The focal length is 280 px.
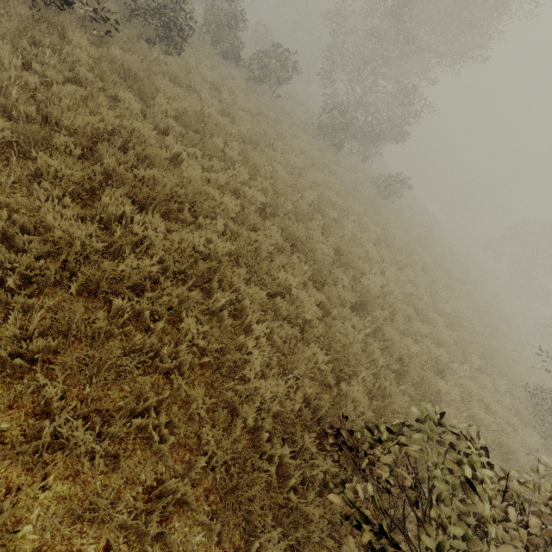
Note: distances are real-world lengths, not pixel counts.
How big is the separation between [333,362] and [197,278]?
3090 mm

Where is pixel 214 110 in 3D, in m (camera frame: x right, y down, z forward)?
(-1.99, -5.33, 8.91)

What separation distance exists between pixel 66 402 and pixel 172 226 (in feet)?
9.51

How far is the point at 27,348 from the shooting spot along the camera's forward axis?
2.66 m

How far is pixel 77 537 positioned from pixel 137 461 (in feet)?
2.01

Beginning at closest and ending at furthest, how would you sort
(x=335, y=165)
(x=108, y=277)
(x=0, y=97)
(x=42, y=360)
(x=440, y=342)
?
1. (x=42, y=360)
2. (x=108, y=277)
3. (x=0, y=97)
4. (x=440, y=342)
5. (x=335, y=165)

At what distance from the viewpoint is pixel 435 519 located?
2744 millimetres

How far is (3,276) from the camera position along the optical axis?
2.88 meters

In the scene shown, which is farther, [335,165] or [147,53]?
[335,165]

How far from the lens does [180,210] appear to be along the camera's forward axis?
223 inches

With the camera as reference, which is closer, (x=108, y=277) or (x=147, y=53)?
(x=108, y=277)

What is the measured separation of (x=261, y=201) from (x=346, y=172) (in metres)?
12.5

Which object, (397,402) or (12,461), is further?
(397,402)

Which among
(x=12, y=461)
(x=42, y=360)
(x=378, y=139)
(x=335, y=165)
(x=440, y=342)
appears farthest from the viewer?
(x=378, y=139)

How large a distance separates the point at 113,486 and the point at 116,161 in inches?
182

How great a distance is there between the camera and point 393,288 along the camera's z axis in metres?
8.94

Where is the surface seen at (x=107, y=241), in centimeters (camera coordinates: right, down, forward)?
(-244, -50, 399)

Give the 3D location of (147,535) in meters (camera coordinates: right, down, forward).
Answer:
(-1.10, 2.21, 2.36)

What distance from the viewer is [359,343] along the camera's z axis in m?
5.90

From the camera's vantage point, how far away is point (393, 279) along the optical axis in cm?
983

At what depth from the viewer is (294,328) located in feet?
17.6

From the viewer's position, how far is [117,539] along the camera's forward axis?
2361 millimetres
